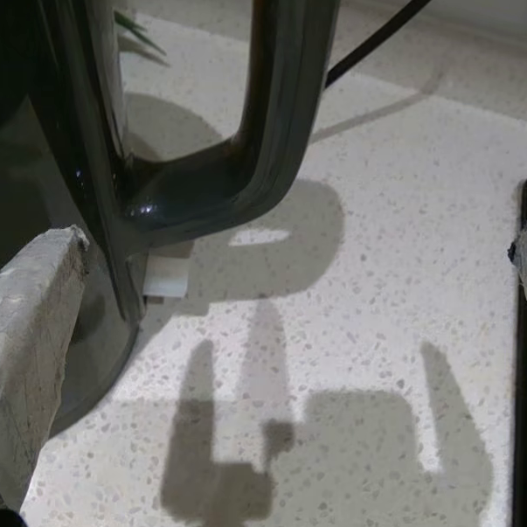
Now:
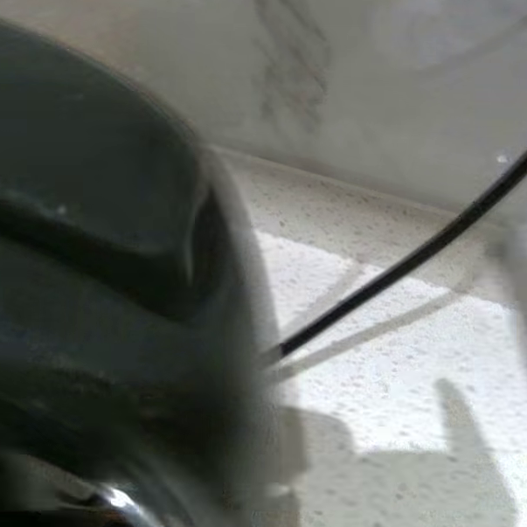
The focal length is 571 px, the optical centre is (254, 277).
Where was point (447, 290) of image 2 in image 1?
[416, 91]
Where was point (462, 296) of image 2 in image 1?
[429, 96]
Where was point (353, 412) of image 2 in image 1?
[339, 180]
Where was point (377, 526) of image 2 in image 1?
[362, 258]
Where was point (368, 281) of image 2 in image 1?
[349, 77]
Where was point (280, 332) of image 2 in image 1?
hidden
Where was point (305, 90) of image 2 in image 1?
out of view
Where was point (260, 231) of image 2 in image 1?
hidden
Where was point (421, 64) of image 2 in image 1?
out of view
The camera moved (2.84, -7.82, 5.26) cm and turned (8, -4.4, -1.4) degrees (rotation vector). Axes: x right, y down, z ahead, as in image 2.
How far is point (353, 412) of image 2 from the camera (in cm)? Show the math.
Same point in image 1: (339, 180)
Lens distortion: small
Corrected for the turn = (339, 180) rotated by (-8, 4.4, 1.4) degrees = (384, 262)
Parallax in y = 262 - 412 = -150 px
Pixels from centre = 262 - 277 = -15 px
Depth = (focal length × move down - pixels from centre × move ahead) / parallax = (571 × (-7.82) - (-15) × 5.26) / (-150) = (-4465.22 - (-78.9)) / (-150) = -4386.32 / (-150) = 29.2 cm
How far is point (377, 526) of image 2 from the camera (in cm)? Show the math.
Same point in image 1: (362, 258)
Lens distortion: small
Corrected for the turn = (362, 258) rotated by (-8, 4.4, 1.4) degrees = (408, 342)
Parallax in y = 342 - 526 = -184 px
Pixels from centre = 342 - 277 = 65 px
Depth = (focal length × move down - pixels from centre × move ahead) / parallax = (571 × (-7.82) - 65 × 5.26) / (-184) = (-4465.22 - 341.9) / (-184) = -4807.12 / (-184) = 26.1 cm
